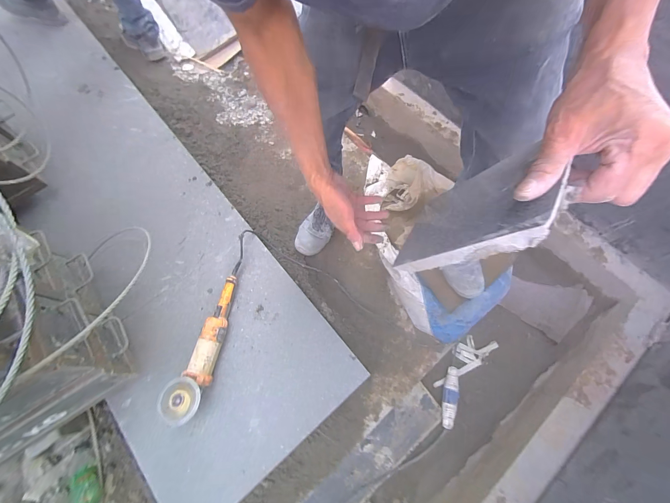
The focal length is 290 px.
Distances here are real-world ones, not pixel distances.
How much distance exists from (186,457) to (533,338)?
1.27 metres

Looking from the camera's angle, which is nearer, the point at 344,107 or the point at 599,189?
the point at 599,189

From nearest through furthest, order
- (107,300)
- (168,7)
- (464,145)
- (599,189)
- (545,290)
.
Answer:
(599,189) < (464,145) < (107,300) < (545,290) < (168,7)

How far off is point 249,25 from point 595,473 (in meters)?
1.19

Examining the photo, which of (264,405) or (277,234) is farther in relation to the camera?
(277,234)

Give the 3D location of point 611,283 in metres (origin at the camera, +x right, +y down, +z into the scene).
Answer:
(1.014, 0.117, 1.064)

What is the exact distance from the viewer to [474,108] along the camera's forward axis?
477 millimetres

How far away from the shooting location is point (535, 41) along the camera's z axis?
40.6cm

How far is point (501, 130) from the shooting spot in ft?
1.50

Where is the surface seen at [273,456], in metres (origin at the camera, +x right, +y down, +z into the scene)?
(-0.162, 0.537, 0.760)

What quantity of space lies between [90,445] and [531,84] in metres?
1.35

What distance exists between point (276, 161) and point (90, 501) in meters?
1.23

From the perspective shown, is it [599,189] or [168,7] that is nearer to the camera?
[599,189]

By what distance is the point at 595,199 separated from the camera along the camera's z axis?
0.24m

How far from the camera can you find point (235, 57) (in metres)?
1.56

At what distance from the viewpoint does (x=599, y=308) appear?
111.4 cm

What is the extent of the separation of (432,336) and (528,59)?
0.79 meters

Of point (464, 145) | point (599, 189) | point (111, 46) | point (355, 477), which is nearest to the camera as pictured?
point (599, 189)

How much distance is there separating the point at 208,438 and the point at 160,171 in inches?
38.17

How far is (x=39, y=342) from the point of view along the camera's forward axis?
21.25 inches

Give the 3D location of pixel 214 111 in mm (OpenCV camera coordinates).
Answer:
(-571, -666, 1375)

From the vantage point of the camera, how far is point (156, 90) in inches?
54.51

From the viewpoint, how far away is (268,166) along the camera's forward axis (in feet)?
4.10
